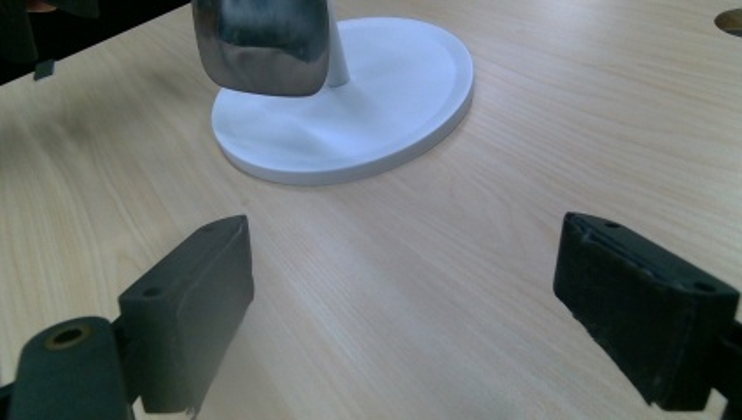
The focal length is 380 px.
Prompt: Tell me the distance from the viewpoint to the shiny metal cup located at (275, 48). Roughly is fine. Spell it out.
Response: Twenty-one centimetres.

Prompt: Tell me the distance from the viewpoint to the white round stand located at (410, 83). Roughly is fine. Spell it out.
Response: Twenty-nine centimetres.

